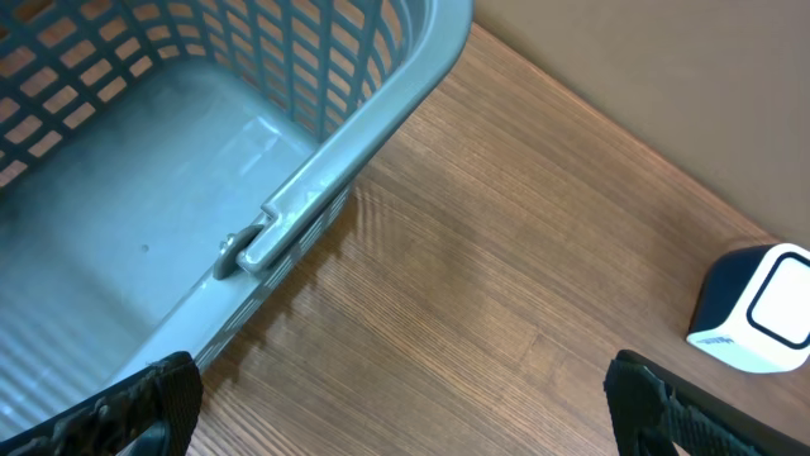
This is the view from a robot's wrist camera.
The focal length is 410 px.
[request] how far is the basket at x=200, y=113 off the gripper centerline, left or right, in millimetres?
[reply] 204 mm to the left.
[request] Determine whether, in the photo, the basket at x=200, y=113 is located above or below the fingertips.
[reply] Above.
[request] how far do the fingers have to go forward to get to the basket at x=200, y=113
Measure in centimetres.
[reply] 34.2 cm.
